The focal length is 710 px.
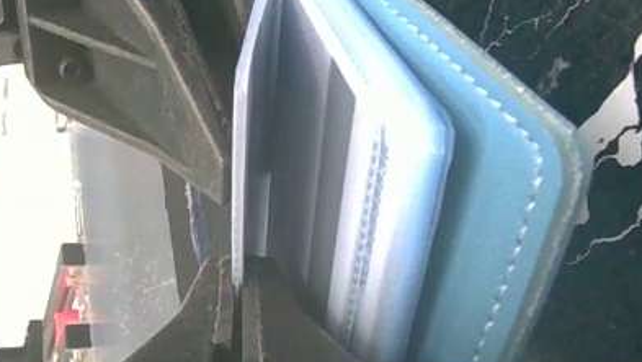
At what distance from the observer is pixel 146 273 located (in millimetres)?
557

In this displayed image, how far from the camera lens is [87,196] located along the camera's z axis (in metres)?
0.86

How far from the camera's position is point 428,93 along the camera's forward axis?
0.10m

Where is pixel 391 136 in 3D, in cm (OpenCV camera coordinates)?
(0.9, -0.6, 9.4)

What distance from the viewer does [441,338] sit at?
0.10 m

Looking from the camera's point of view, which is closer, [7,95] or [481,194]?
[481,194]

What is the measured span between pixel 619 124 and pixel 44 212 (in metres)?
2.50

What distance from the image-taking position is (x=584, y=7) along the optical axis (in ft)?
0.57

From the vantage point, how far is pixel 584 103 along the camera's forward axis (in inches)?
6.77

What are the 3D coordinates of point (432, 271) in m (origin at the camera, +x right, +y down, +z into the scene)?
(0.015, 0.013, 0.102)

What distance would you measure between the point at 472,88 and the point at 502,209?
0.052 ft

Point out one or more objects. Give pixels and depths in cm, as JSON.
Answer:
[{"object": "steel-blue bifold card holder", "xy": [489, 186], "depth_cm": 9.2}]

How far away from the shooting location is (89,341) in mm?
818

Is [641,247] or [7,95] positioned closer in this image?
[641,247]

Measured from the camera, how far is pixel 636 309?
6.22 inches

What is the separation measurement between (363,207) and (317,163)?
1.6cm

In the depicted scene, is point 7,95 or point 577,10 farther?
point 7,95
